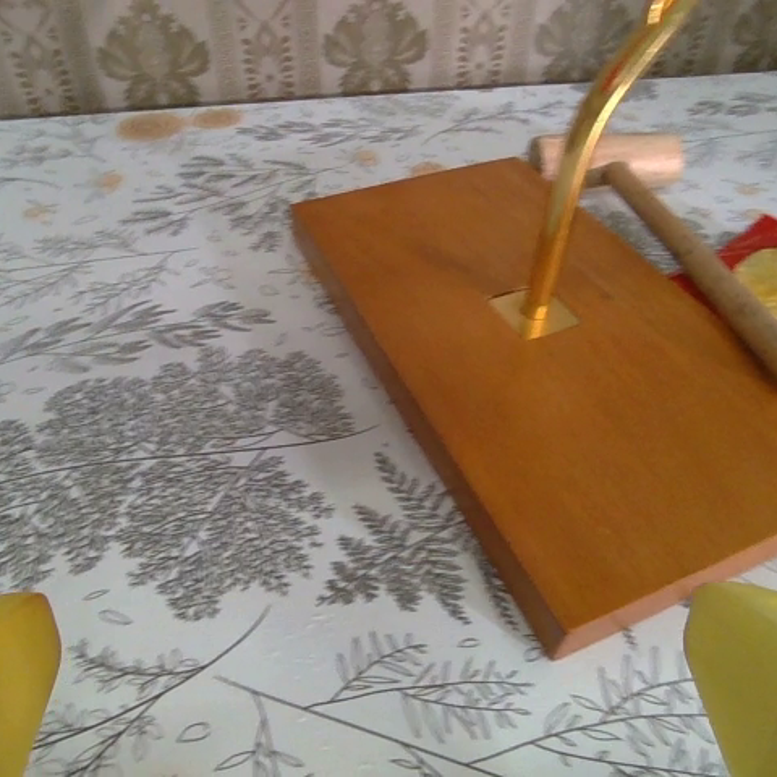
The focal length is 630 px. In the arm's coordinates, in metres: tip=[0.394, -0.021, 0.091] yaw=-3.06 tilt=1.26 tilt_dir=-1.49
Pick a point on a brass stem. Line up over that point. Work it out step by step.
Brass stem: pixel (583, 162)
Where the gripper would land: (374, 770)
Error right in the picture ≈ 0.065 m
Error up in the picture ≈ 0.136 m
Picture right, in the arm's axes = (cos(yaw), sin(yaw)) = (cos(-3.06), sin(-3.06)) = (-0.997, -0.082)
Picture up, in the arm's axes = (-sin(yaw), cos(yaw)) = (0.082, -0.997)
Move = error right × picture right + error up × picture up = 0.065 × (-0.997, -0.082) + 0.136 × (0.082, -0.997) = (-0.054, -0.141) m
New position = tip + move = (0.394, -0.021) + (-0.054, -0.141) = (0.340, -0.162) m
Length of the move = √((-0.054)² + (-0.141)²) = 0.151 m
Lined up to begin with (within 0.02 m)? 0.151 ≥ 0.02, so no
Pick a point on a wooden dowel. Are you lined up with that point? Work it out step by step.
Wooden dowel: pixel (709, 275)
Where the gripper would land: (374, 770)
Error right in the picture ≈ 0.129 m
Error up in the picture ≈ 0.154 m
Picture right, in the arm's axes = (cos(yaw), sin(yaw)) = (cos(-3.06), sin(-3.06)) = (-0.997, -0.082)
Picture up, in the arm's axes = (-sin(yaw), cos(yaw)) = (0.082, -0.997)
Move = error right × picture right + error up × picture up = 0.129 × (-0.997, -0.082) + 0.154 × (0.082, -0.997) = (-0.116, -0.164) m
New position = tip + move = (0.394, -0.021) + (-0.116, -0.164) = (0.278, -0.185) m
Length of the move = √((-0.116)² + (-0.164)²) = 0.201 m
Lined up (within 0.02 m)? 0.201 ≥ 0.02, so no
